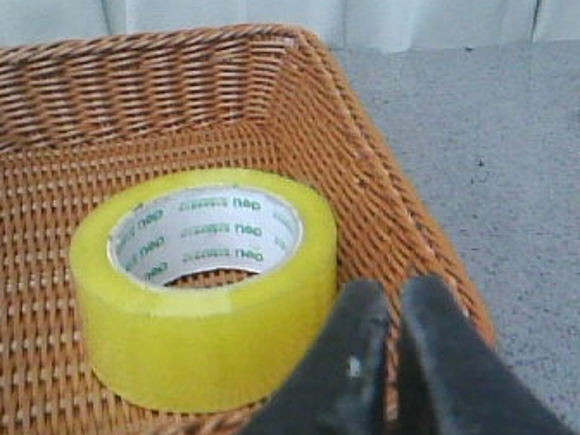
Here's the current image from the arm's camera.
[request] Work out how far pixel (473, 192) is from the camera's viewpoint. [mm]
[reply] ~510 millimetres
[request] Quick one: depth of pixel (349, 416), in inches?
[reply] ~3.0 inches
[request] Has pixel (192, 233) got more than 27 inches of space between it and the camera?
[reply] No
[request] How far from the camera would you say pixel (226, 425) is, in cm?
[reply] ~28.0 centimetres
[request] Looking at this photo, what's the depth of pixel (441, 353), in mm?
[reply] ~89 millimetres
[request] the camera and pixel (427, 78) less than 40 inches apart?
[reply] Yes
